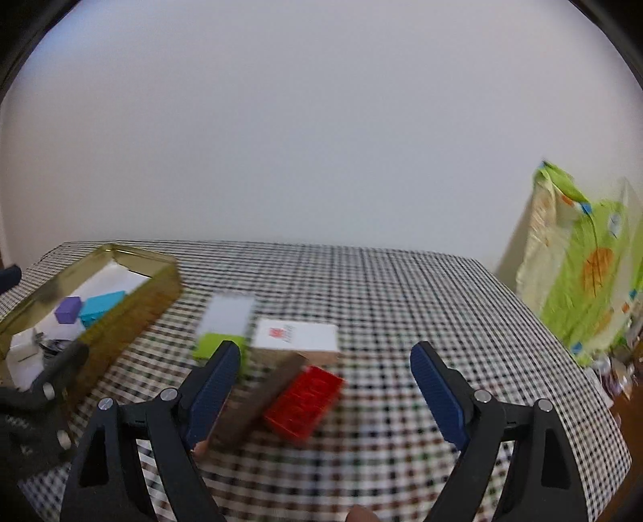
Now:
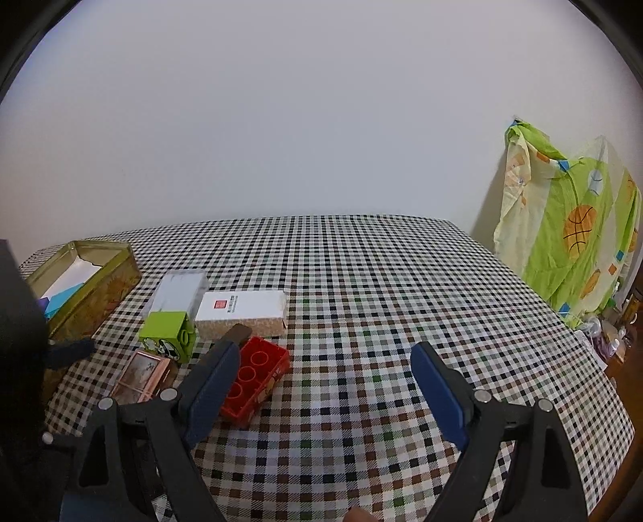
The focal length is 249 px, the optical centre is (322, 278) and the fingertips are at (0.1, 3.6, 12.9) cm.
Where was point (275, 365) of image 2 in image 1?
[330, 392]
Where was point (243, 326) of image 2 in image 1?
[300, 356]
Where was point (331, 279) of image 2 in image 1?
[374, 313]
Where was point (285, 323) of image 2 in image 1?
[338, 355]
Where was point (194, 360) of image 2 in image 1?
[247, 382]
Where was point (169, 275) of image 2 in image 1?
[219, 296]
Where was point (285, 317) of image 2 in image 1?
[337, 349]
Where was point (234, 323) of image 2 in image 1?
[291, 352]
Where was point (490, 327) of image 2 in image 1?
[511, 365]
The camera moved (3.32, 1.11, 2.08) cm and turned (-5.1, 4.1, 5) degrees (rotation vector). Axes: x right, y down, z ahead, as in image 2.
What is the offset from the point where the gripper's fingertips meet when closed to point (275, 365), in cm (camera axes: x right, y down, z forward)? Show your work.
Same point in image 1: (330, 392)
Lens distortion: too large to triangulate
Estimated depth ≈ 16.6 cm
Right of the camera ≈ -3.3 cm
Down from the camera ≈ 6.1 cm
From the fingertips = (right, down, depth) - fingertips = (-3.3, 6.1, 16.6) - (0.1, 3.6, 12.9) = (-3.4, 2.5, 3.7) cm
Between the fingers? no
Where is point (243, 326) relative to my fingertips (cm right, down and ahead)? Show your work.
Same point in image 1: (300, 356)
Lens distortion: too large to triangulate
Estimated depth ≈ 18.5 cm
Right of the camera ≈ -6.2 cm
Down from the camera ≈ 3.7 cm
From the fingertips = (right, down, depth) - fingertips = (-6.2, 3.7, 18.5) - (0.1, 3.6, 12.9) = (-6.3, 0.1, 5.6) cm
Between the fingers? no
